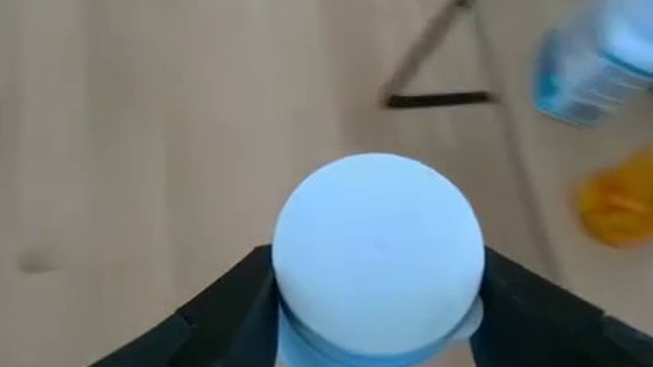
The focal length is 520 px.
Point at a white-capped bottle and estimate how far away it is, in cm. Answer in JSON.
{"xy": [377, 265], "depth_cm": 9.4}
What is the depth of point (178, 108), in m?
0.384
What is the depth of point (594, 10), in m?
0.243
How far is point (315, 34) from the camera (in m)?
0.440
